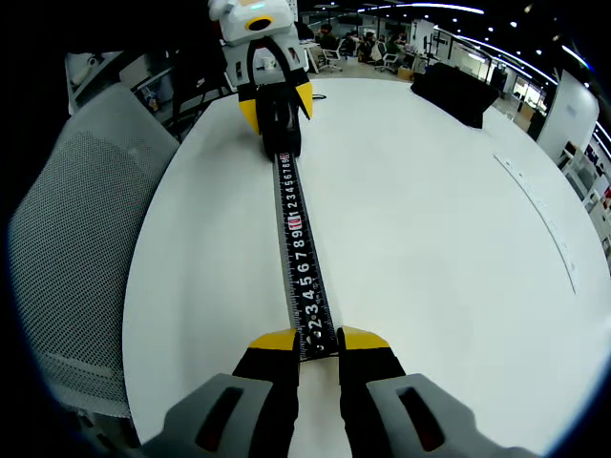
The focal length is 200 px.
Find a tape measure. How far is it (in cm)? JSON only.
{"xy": [306, 298], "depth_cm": 13.1}
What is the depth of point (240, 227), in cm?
17.7
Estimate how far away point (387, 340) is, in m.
0.12
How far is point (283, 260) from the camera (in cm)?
15.2
